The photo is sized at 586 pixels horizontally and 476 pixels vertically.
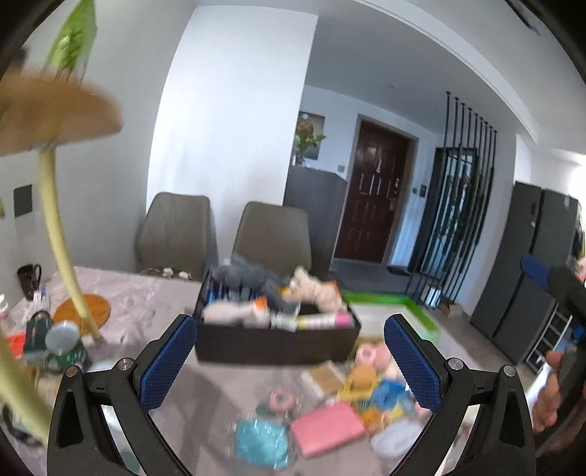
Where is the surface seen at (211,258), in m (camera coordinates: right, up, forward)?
(-0.515, -0.053, 1.404)

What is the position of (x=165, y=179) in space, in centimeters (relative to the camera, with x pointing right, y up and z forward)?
(-77.7, 43.7, 119.5)

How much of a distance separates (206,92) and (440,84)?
6.456ft

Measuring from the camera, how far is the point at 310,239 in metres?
1.466

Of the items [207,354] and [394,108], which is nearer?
[207,354]

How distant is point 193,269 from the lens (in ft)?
3.970

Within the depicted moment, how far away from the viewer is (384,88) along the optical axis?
184.3 cm

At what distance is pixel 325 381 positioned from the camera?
1.224 feet

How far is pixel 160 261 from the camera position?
3.892 ft

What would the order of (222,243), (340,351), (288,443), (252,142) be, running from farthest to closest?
(222,243)
(252,142)
(340,351)
(288,443)

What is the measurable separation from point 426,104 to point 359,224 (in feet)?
6.385

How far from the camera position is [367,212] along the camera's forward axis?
313.7 centimetres

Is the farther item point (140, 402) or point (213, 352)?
point (213, 352)

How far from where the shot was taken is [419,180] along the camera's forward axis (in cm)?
289.4

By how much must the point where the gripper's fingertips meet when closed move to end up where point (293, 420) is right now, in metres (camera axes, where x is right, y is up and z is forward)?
(0.005, -0.247, 0.167)

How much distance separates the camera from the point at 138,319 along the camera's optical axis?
0.436 metres

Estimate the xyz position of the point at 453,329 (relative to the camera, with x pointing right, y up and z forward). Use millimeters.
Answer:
(1715, -834, 1812)

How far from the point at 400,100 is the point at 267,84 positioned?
187.6 centimetres

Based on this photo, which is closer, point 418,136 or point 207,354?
point 207,354

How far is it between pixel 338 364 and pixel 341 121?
9.335 ft

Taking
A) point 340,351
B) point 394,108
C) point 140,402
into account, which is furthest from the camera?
point 394,108

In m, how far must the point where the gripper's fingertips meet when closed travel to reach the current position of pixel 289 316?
0.278

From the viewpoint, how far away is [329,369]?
1.326ft

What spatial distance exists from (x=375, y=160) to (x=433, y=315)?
2191 millimetres

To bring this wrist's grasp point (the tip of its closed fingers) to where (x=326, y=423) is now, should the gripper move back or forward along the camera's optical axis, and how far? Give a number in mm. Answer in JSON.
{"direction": "forward", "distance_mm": 145}

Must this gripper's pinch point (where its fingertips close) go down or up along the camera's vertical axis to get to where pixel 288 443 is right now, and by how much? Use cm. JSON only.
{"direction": "down", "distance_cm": 24.9}

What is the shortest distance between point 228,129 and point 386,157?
2531 mm
